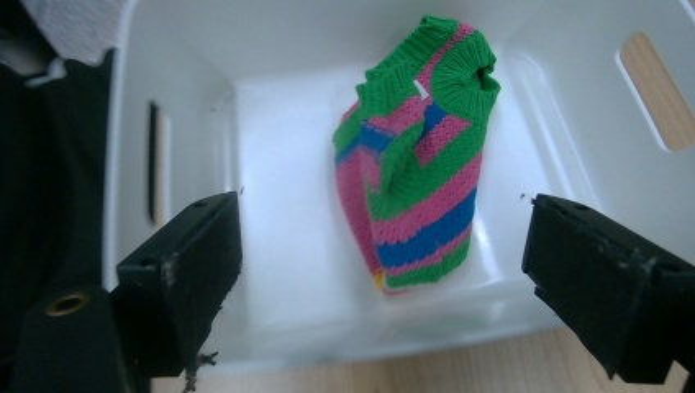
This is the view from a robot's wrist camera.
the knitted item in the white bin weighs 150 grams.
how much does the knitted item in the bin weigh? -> it weighs 150 grams.
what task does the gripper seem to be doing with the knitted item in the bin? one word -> picking
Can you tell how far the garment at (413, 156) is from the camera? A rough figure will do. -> The depth of the garment at (413, 156) is 0.21 meters.
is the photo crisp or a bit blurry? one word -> blurry
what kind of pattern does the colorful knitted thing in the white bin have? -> green, pink and blue stripes
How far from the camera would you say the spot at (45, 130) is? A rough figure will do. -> Along the camera's viewing axis, the spot at (45, 130) is 0.25 meters out.
